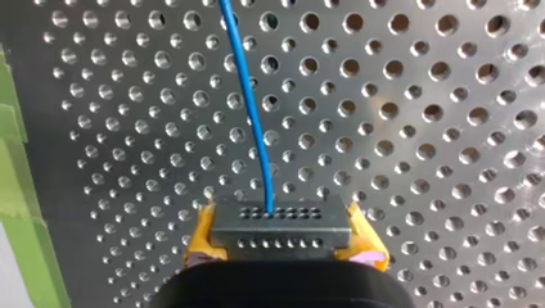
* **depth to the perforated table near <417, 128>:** 19.2 cm
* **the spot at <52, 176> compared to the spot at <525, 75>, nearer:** The spot at <525, 75>
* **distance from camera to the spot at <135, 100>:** 22.6 cm
